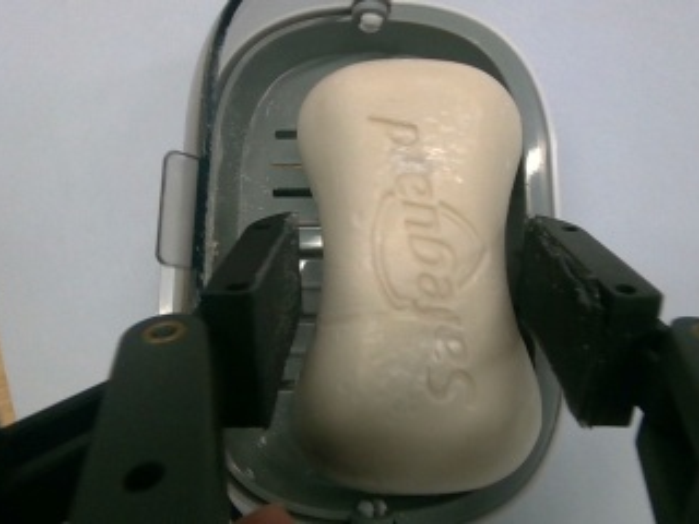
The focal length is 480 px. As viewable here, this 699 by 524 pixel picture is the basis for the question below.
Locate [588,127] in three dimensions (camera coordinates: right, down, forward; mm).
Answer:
(78, -44, 150)

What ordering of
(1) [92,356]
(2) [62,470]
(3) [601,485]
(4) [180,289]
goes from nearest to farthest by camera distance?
(2) [62,470], (4) [180,289], (3) [601,485], (1) [92,356]

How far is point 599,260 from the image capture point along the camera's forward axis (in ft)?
0.266

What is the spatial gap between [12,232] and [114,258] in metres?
0.040

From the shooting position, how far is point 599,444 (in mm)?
135

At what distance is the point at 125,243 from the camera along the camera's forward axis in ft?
0.556

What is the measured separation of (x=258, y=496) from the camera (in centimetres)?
10.3

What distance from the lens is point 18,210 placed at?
0.578 feet

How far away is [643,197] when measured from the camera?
144 millimetres

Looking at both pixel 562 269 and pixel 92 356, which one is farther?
pixel 92 356

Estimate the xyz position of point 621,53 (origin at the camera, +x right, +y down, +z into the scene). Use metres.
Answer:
(0.091, -0.070, 0.152)

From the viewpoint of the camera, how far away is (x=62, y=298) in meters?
0.169

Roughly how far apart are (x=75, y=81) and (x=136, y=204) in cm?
5.4

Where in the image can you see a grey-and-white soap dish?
[538,164]

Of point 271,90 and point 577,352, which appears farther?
point 271,90

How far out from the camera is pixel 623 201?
145 mm

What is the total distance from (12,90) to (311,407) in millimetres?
176
